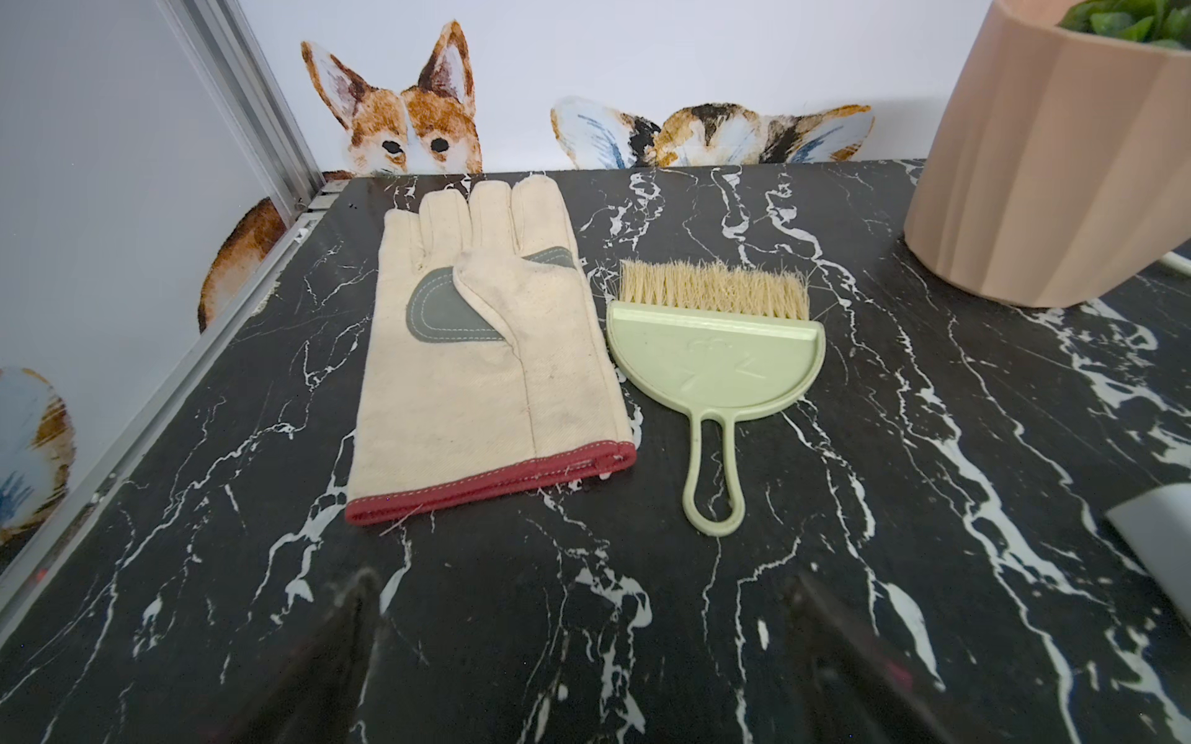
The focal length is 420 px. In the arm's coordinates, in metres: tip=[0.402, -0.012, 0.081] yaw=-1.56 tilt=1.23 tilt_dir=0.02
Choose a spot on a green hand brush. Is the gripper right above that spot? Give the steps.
Green hand brush: pixel (713, 336)
Where the gripper would land: (589, 663)
Error right in the picture: about 0.072 m
Error up in the picture: about 0.139 m
Picture right, in the arm's axes = (cos(yaw), sin(yaw)) = (cos(-1.56), sin(-1.56)) = (0.011, -1.000)
Picture up, in the arm's axes = (-sin(yaw), cos(yaw)) = (1.000, 0.011)
Move = error right * picture right + error up * picture up = 0.072 * (0.011, -1.000) + 0.139 * (1.000, 0.011) = (0.140, -0.070) m
Target = tip + move = (0.402, -0.012) + (0.140, -0.070) = (0.542, -0.082) m
Length of the move = sqrt(0.140^2 + (-0.070)^2) = 0.157 m
Lined up (within 0.02 m)? 0.157 >= 0.02, so no
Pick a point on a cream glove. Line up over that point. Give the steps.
Cream glove: pixel (490, 396)
Where the gripper would land: (589, 663)
Error right in the picture: about -0.048 m
Error up in the picture: about 0.104 m
Picture right, in the arm's axes = (cos(yaw), sin(yaw)) = (cos(-1.56), sin(-1.56)) = (0.011, -1.000)
Picture up, in the arm's axes = (-sin(yaw), cos(yaw)) = (1.000, 0.011)
Move = error right * picture right + error up * picture up = -0.048 * (0.011, -1.000) + 0.104 * (1.000, 0.011) = (0.103, 0.049) m
Target = tip + move = (0.402, -0.012) + (0.103, 0.049) = (0.505, 0.037) m
Length of the move = sqrt(0.103^2 + 0.049^2) = 0.114 m
Already lined up (within 0.02 m)? 0.114 >= 0.02, so no
